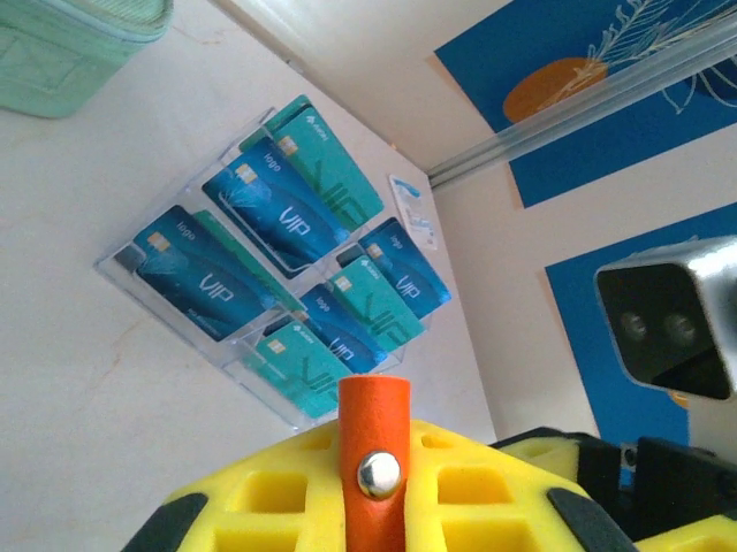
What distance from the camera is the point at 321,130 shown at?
0.284 m

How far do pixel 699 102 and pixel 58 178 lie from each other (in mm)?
815

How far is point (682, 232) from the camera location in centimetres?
65.3

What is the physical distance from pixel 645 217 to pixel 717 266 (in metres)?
0.659

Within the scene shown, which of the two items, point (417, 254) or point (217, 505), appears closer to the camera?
point (217, 505)

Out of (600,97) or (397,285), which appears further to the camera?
(600,97)

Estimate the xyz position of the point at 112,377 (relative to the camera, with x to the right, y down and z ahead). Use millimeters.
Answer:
(-137, 55, 239)

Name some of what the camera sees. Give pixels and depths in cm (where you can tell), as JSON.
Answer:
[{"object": "snap button", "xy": [372, 457], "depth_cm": 6.4}, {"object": "clear rack", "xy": [123, 266]}]

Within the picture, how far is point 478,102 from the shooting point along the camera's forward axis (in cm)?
71.2

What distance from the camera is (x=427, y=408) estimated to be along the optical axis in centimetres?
51.7

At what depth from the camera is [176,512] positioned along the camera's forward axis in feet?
0.192

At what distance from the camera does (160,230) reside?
0.832ft

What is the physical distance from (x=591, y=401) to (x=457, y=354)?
0.223m

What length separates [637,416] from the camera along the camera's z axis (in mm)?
640

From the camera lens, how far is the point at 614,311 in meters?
0.152

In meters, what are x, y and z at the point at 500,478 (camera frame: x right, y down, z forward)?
(0.020, 0.031, 0.068)

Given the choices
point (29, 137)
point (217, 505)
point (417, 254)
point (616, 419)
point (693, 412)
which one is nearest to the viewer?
point (217, 505)

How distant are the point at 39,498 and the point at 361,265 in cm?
21.2
